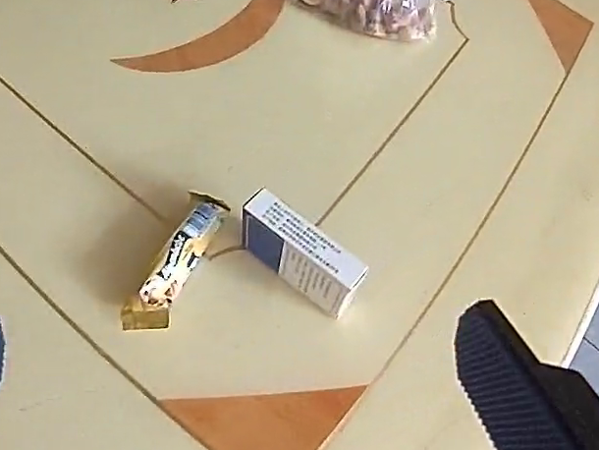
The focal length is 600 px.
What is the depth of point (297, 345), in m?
0.383
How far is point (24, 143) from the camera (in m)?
0.471
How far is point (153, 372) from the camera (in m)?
0.371
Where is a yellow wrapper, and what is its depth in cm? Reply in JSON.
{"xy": [177, 258], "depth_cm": 39.0}
